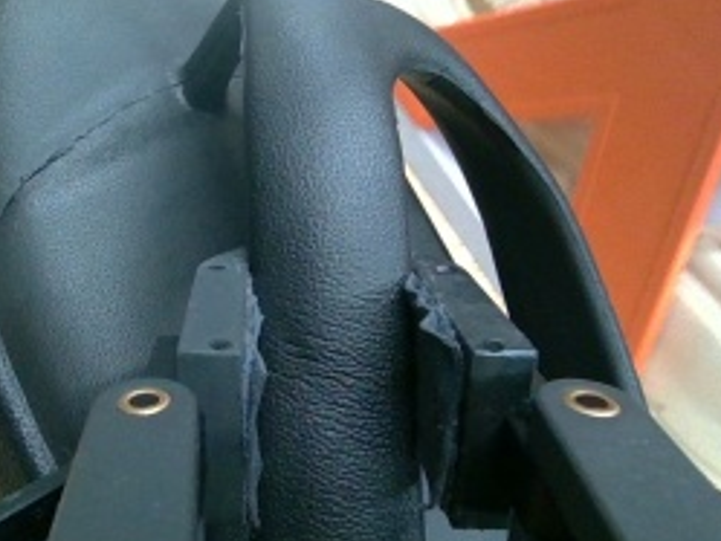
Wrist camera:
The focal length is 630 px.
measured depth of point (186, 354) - 2.8 in
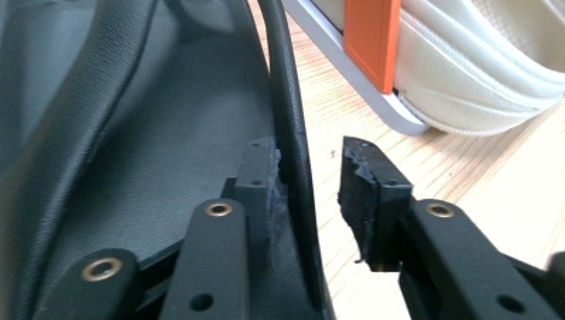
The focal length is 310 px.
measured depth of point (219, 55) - 6.4 in
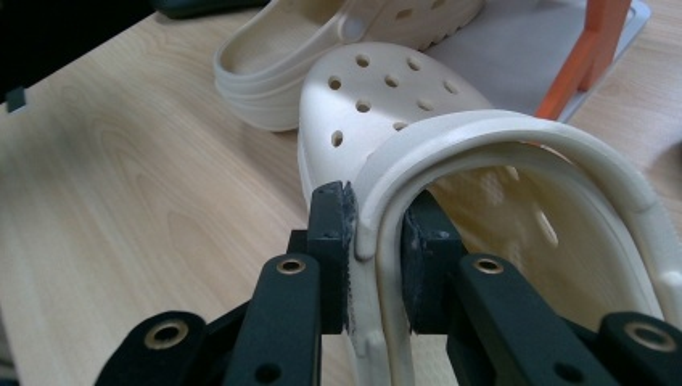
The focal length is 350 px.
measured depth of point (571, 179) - 3.4 in
